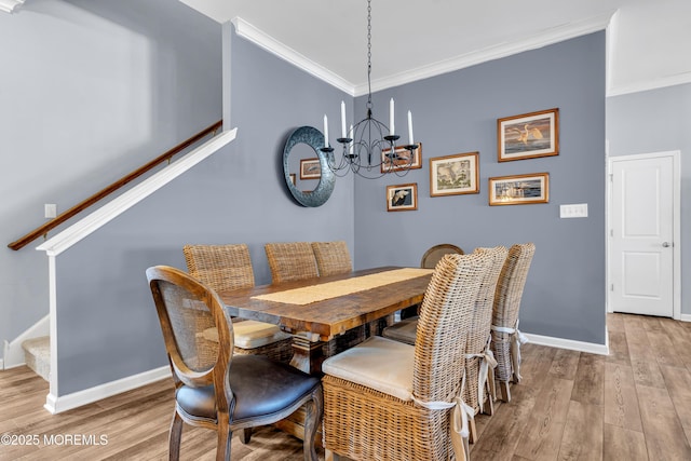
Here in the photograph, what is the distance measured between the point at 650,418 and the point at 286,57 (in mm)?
3845

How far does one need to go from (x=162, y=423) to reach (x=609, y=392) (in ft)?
8.75

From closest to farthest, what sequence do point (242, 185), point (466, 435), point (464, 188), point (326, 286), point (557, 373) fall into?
point (466, 435) → point (326, 286) → point (557, 373) → point (242, 185) → point (464, 188)

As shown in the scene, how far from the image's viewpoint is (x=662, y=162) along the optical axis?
4.03 meters

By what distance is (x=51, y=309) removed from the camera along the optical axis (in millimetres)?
1950

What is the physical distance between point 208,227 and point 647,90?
5167 millimetres

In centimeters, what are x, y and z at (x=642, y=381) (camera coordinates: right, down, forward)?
(201, 102, 234)

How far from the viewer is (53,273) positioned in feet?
6.42

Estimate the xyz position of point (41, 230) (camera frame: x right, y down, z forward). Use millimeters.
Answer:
(-2312, 0, 2633)

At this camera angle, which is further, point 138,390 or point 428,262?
point 428,262

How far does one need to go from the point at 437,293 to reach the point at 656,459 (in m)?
1.42

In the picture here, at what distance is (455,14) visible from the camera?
2842 mm

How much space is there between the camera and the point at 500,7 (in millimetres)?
2742

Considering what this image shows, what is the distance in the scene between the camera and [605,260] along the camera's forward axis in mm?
2893

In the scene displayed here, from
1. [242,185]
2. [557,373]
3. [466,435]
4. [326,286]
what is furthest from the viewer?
[242,185]

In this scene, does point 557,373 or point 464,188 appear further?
point 464,188

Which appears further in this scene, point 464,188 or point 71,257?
point 464,188

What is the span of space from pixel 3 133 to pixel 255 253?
208cm

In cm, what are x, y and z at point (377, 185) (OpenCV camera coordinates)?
(38, -55, 418)

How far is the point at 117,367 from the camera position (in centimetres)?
223

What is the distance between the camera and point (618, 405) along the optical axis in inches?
79.4

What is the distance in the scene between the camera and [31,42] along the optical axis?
9.05 feet

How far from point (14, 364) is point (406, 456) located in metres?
3.10
